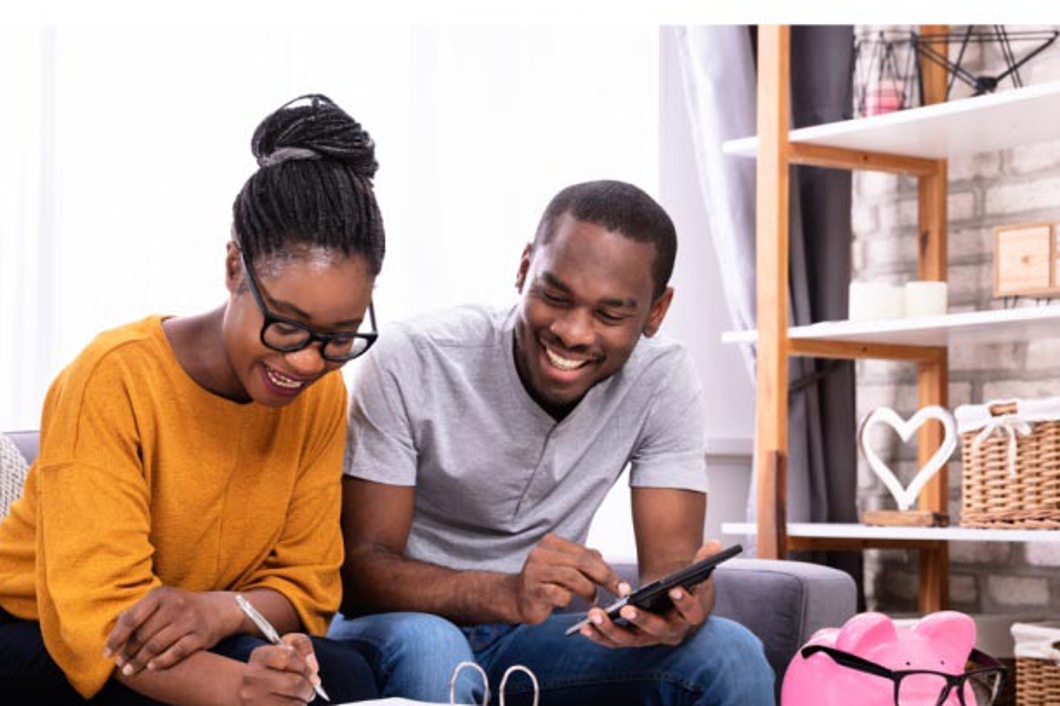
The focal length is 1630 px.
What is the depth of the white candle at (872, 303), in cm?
333.4
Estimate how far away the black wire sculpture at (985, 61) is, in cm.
365.4
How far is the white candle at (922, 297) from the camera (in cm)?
332.4
